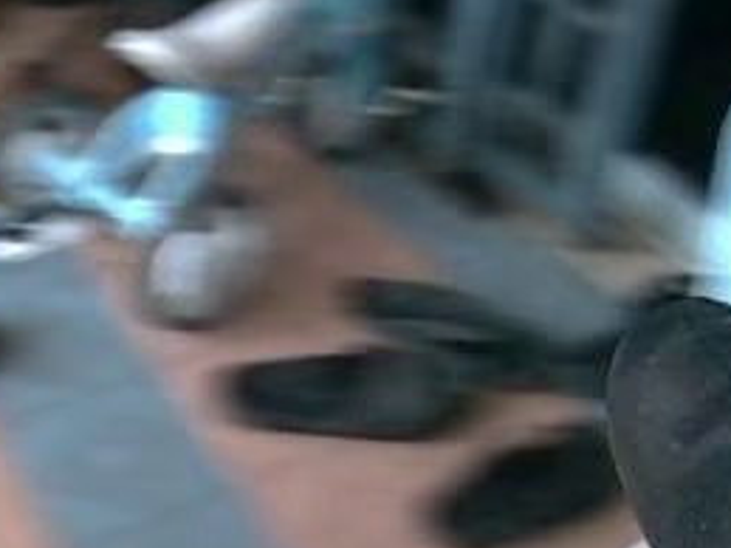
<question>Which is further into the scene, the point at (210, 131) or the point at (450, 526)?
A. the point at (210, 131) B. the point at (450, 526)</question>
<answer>A.</answer>
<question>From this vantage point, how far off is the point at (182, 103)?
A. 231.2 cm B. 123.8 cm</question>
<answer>B.</answer>
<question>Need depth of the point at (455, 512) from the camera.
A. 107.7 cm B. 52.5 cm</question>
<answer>A.</answer>
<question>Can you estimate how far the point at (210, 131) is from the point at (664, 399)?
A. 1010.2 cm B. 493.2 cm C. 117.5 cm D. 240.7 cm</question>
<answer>C.</answer>
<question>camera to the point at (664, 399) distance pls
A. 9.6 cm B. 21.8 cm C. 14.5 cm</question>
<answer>A.</answer>
